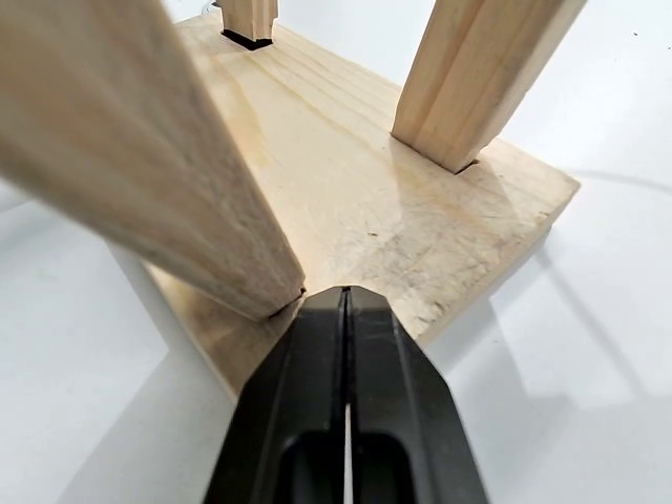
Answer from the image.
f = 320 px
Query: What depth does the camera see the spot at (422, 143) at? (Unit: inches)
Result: 5.5 inches
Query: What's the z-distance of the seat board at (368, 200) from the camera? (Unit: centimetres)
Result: 12.6 centimetres
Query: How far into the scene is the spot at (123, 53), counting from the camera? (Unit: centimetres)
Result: 4.0 centimetres
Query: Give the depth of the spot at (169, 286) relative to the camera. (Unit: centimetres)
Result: 10.5 centimetres
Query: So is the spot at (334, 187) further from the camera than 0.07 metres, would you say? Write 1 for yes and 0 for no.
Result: 1
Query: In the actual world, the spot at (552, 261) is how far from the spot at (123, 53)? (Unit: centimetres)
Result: 14.8 centimetres
